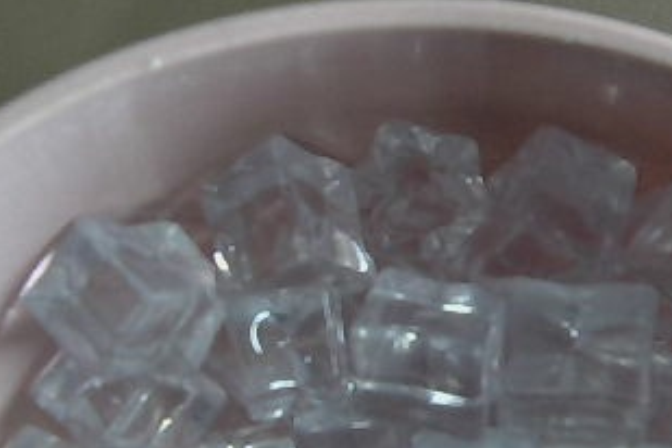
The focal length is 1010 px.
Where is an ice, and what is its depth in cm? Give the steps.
Pixel: (120, 294)
Endpoints: (22, 291), (211, 301)
Size in pixels = sqrt((211 - 22)^2 + (301 - 291)^2) = 189 px
Physical size: about 3.1 cm
Distance = focal length * physical size / size in pixels = 1010 * 3.1 / 189 = 16.6 cm
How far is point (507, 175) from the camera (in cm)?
17.5
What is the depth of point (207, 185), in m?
0.173
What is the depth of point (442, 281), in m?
0.176
